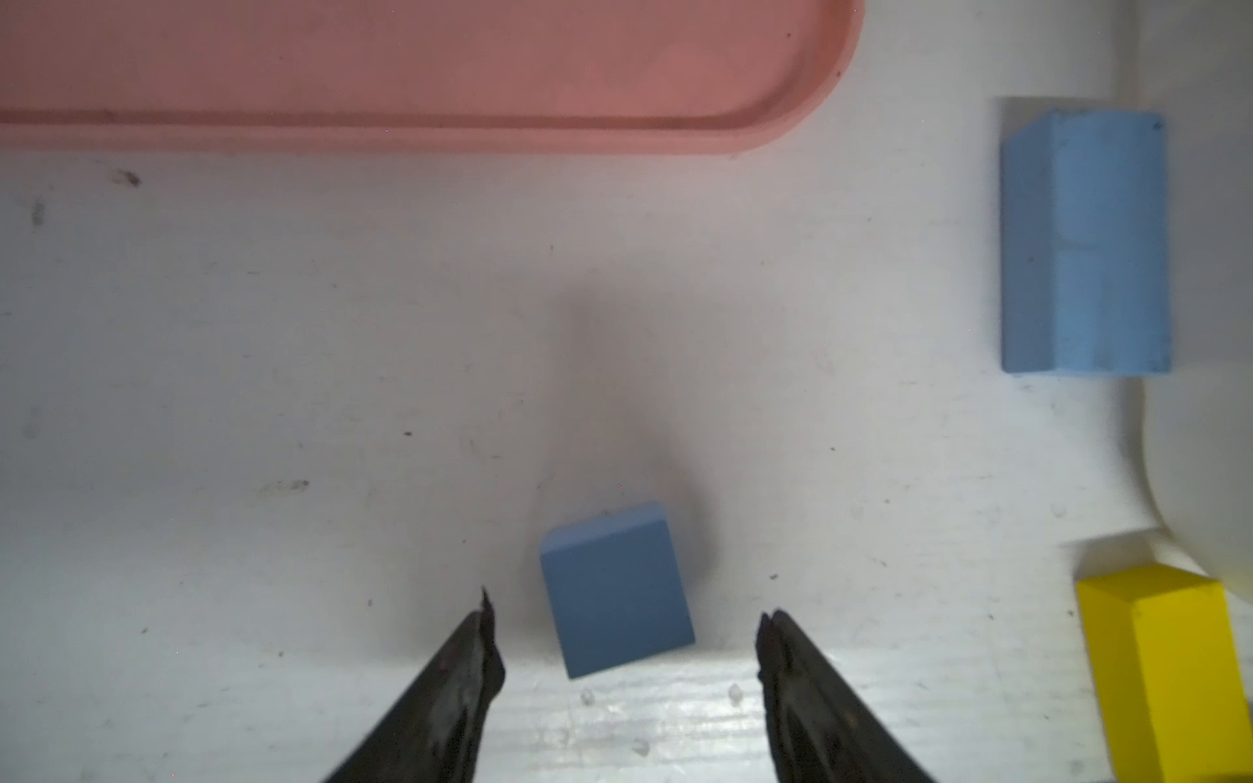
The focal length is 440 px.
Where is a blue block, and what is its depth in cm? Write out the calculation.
Position in the image: (1085, 284)
Opposite edges: (1085, 112), (1087, 374)
Size in pixels = √((1087 − 1085)² + (374 − 112)²) = 262 px
Real size ≈ 5.9 cm
Distance from the camera = focal length × real size ÷ size in pixels = 440 × 5.9 ÷ 262 = 9.9 cm
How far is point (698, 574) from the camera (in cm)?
11.4
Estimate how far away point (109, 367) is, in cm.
11.2
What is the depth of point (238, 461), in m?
0.112
